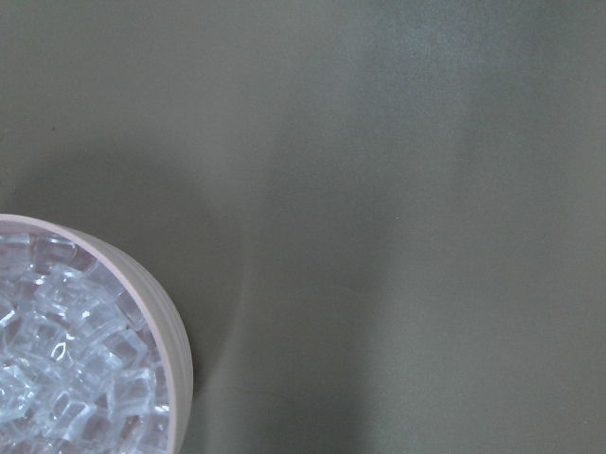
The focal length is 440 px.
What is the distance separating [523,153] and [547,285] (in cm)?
8.6

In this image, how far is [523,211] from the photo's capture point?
0.922 feet

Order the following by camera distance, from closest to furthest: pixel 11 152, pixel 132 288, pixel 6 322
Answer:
pixel 132 288 → pixel 6 322 → pixel 11 152

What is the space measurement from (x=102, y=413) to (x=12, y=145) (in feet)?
0.712

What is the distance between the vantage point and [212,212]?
31.3cm

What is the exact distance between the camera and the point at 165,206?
0.318m

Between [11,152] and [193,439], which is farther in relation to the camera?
[11,152]

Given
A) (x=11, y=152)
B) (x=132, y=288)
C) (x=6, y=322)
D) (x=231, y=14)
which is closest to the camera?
(x=132, y=288)

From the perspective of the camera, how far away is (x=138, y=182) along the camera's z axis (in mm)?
321

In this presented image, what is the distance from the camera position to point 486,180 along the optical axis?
0.933ft

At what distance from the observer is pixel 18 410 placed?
261mm

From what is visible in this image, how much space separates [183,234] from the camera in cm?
31.6

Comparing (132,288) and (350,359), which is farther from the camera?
(350,359)

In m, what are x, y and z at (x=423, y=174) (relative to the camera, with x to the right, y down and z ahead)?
(0.079, -0.034, 0.290)

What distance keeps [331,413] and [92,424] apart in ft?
0.497

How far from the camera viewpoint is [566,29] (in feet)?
0.909

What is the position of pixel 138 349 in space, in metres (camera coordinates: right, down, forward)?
(-0.100, 0.075, 0.264)

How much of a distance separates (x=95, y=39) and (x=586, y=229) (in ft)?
1.202

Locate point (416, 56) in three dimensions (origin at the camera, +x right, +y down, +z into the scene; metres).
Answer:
(0.074, -0.113, 0.291)

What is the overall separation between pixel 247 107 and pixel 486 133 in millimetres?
162

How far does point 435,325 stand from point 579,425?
108 mm

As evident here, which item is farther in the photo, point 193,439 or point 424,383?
point 193,439

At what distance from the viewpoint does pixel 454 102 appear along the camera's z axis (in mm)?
287
